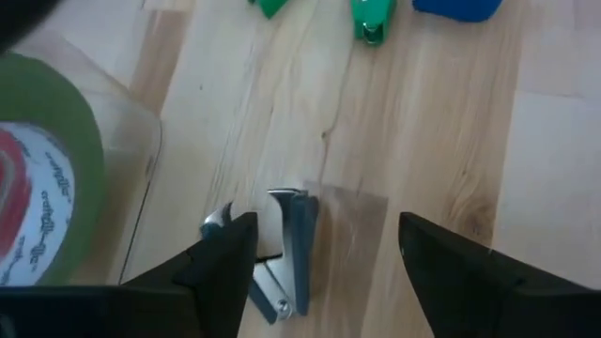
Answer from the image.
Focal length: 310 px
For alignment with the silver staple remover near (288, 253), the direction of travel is left.
